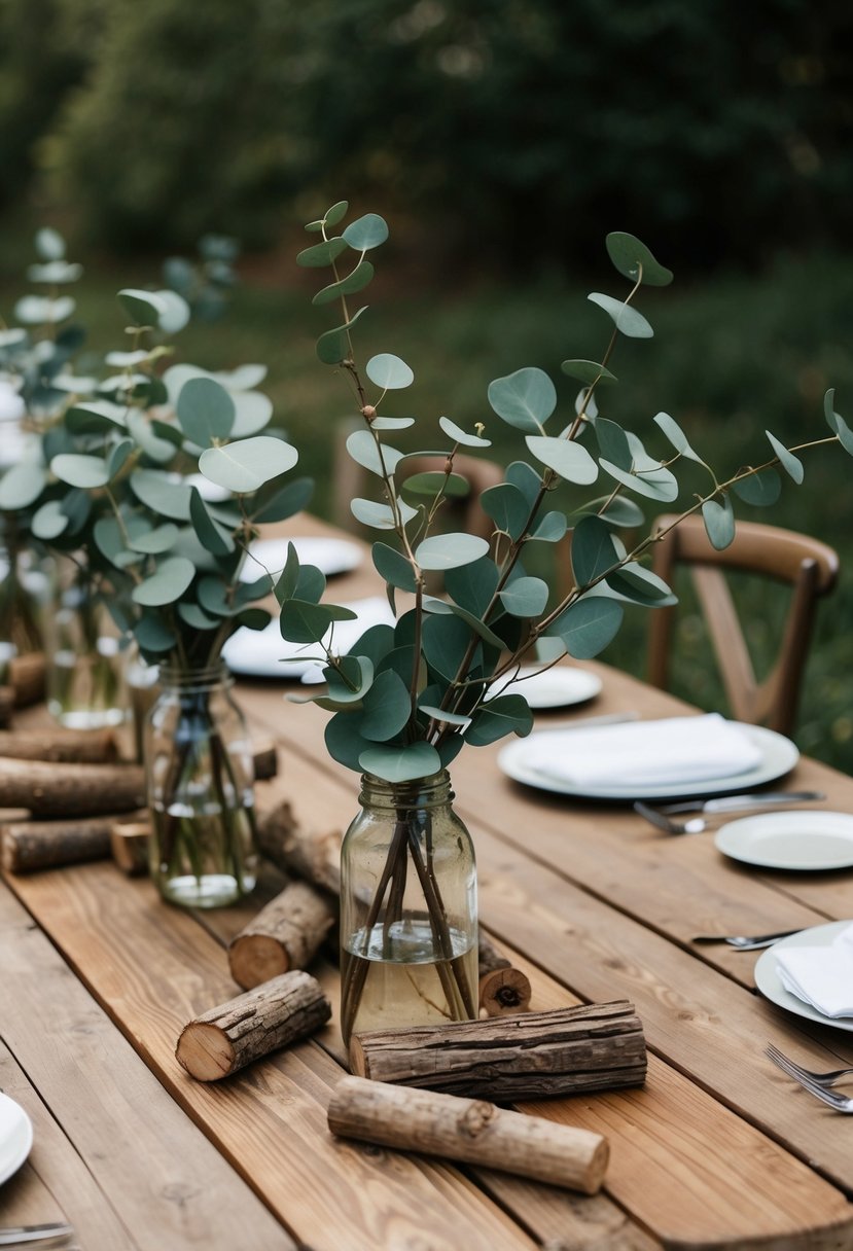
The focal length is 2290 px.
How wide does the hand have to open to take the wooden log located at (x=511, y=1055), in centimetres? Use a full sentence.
Measured across, the wooden log located at (x=511, y=1055) comes to 5.4 cm.
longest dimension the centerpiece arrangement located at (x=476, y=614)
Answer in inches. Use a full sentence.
Judging from the image, the centerpiece arrangement located at (x=476, y=614) is about 21.8 in long.
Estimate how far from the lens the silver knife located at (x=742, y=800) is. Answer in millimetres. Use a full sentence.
The distance between the lens and the silver knife located at (x=742, y=800) is 1940 mm.
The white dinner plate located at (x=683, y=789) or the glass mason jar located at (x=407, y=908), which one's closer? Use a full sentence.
Looking at the glass mason jar located at (x=407, y=908) and the white dinner plate located at (x=683, y=789), the camera sits closer to the glass mason jar.
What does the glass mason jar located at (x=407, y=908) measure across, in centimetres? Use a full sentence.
The real width of the glass mason jar located at (x=407, y=908) is roughly 9.0 cm.
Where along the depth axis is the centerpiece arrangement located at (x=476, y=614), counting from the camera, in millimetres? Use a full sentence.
From the lens, the centerpiece arrangement located at (x=476, y=614) is about 1527 mm away.
